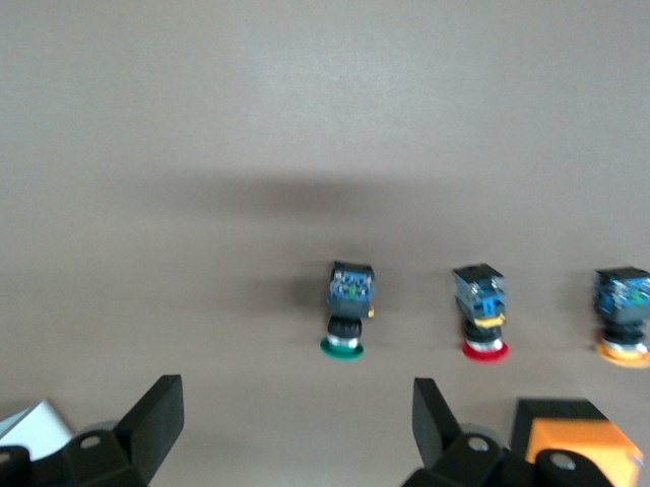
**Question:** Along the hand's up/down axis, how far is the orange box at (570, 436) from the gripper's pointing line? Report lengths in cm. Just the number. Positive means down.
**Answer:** 12.3

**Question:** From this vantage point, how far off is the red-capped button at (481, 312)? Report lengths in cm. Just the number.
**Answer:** 31.4

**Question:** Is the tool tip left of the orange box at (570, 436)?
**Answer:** yep

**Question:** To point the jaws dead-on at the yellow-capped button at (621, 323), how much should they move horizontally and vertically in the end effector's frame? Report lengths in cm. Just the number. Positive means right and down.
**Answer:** 25.8, 2.5

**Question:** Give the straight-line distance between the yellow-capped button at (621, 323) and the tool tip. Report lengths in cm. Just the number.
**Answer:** 30.4

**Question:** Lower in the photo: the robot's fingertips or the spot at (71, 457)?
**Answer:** the spot at (71, 457)

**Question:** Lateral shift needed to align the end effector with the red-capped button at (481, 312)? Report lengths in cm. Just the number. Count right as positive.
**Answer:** 13.6

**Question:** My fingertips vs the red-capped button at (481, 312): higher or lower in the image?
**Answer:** lower

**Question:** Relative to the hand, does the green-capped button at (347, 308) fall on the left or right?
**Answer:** right

